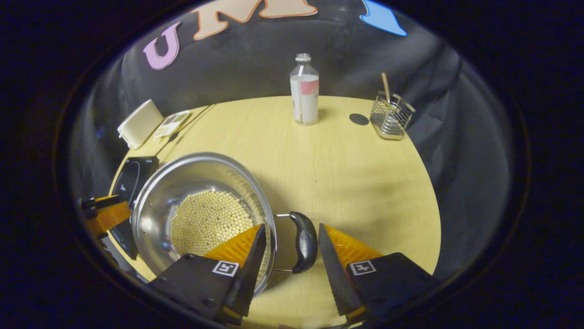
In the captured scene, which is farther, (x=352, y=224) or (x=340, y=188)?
(x=340, y=188)

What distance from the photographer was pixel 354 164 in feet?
0.888

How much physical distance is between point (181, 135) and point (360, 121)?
56.7 cm

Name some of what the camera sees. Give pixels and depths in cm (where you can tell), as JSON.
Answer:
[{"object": "wire holder", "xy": [389, 116]}, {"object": "bottle", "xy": [305, 89], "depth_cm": 26.1}, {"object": "pot", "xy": [191, 178], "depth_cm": 22.5}, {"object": "cooktop", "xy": [132, 175]}]

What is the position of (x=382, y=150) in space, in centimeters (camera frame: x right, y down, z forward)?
(20.6, -4.7, 28.8)

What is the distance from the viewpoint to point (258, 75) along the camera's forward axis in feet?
1.238

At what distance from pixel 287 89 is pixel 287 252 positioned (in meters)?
0.508

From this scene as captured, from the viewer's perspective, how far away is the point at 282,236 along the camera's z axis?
0.203 meters

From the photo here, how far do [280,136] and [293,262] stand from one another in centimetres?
28.6

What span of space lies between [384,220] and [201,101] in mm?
705

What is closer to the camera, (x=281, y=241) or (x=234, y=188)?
(x=281, y=241)

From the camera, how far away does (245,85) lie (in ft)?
1.351

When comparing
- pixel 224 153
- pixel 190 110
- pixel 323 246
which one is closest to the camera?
pixel 323 246

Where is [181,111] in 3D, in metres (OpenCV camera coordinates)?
(-0.495, -0.288, 0.465)

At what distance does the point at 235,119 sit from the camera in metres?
0.394

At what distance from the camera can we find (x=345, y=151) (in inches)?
11.55

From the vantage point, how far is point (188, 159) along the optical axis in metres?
0.202

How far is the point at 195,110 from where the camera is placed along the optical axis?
0.468 m
